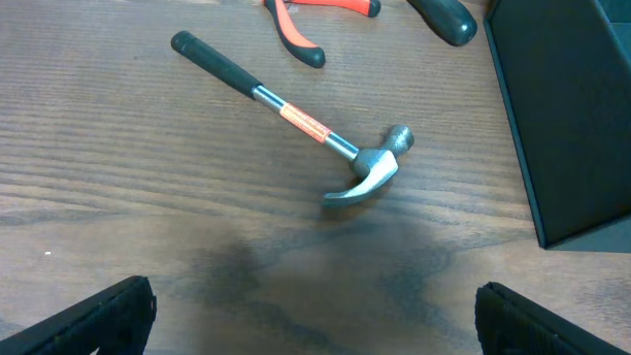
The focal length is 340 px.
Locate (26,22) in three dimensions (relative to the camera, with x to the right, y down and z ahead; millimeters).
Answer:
(-226, -121, 261)

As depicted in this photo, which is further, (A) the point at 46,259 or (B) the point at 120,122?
(B) the point at 120,122

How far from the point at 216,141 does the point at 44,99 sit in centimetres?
12.7

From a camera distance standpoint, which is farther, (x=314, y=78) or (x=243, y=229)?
(x=314, y=78)

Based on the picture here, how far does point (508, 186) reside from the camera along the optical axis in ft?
0.630

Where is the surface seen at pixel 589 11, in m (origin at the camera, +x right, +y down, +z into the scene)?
(0.122, -0.074, 0.147)

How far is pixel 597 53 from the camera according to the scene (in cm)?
14.0

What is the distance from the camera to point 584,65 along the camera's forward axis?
0.148m

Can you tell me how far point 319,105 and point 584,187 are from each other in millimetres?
147

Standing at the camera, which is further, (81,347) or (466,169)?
(466,169)

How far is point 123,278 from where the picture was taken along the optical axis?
0.172m

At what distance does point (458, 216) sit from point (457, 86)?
0.311 feet

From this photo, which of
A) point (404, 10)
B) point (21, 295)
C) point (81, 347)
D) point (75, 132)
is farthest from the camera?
point (404, 10)

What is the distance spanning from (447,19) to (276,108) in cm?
14.1

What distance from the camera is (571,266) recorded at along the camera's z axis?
6.72 inches

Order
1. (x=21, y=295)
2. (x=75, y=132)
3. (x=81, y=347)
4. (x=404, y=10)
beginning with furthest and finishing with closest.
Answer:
(x=404, y=10)
(x=75, y=132)
(x=21, y=295)
(x=81, y=347)

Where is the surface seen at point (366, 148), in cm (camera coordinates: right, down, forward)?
(3.1, -1.8, 20.5)

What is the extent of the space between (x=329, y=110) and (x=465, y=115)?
8.8 centimetres

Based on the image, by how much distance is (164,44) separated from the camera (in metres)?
0.248

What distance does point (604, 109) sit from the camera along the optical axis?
0.133 meters

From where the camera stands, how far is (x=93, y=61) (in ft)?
0.792

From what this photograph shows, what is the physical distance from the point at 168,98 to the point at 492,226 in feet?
0.706

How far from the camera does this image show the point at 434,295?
0.543 ft
